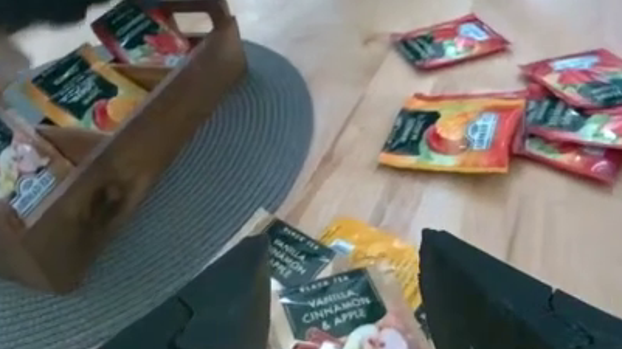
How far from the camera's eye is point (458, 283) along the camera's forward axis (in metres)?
0.085

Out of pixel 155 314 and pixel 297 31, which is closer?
pixel 155 314

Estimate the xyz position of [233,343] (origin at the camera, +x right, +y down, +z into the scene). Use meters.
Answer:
(-0.011, 0.023, 0.070)

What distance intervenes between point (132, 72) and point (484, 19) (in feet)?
0.962

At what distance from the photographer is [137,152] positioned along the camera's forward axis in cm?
31.1

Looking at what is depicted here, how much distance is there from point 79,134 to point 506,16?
350 mm

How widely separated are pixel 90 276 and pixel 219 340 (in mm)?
248

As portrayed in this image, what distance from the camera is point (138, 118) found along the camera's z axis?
30.9 centimetres

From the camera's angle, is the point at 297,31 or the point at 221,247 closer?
the point at 221,247

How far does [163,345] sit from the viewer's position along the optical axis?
0.060 metres

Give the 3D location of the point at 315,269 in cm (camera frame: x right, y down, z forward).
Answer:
(0.2, 4.6, 24.9)

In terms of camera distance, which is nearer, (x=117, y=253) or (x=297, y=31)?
(x=117, y=253)

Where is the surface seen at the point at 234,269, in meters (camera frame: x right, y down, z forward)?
(-0.013, 0.016, 0.085)

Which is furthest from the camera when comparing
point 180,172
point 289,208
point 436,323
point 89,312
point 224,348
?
point 180,172

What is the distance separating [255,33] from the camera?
1.593 feet

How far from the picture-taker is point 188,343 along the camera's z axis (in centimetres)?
6.1

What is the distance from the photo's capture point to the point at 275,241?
267 millimetres

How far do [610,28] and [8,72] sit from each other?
1.360 feet

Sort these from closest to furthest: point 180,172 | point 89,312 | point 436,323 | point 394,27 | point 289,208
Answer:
point 436,323 → point 89,312 → point 289,208 → point 180,172 → point 394,27

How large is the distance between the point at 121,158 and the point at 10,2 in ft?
0.337

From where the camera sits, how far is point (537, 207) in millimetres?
267

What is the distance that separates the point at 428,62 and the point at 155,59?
0.698 feet

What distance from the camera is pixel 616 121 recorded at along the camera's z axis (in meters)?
0.286
